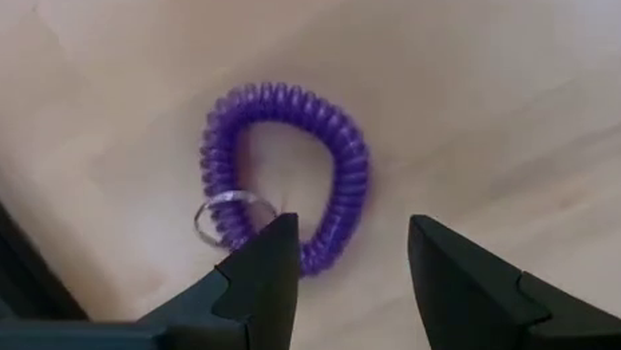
> How far is the purple spring keychain at [283, 172] located from the spot at pixel [544, 259], in centimeters? Round it. Just the number.
8
> Depth estimate for the spot at pixel [229, 34], please. I need it in centimeters. Round it. Just the number.
12
> Let me know the depth of the purple spring keychain at [283, 172]. I need it in centimeters. Round it. Just the number.
13
> Quick check: how far is the spot at pixel [240, 4] from the spot at pixel [48, 39], in centimeters? Round it. Just the number.
6
> Give me the range from the camera to the spot at pixel [544, 259]. I need it in centimeters. Round it. Just the number.
13
> How far away from the viewer does the spot at pixel [48, 39] sit, in centimeters? Round it. Just the number.
13
> Tell me the distance from the camera to the spot at pixel [106, 94]. I need it in centimeters. Round it. Just the number.
13
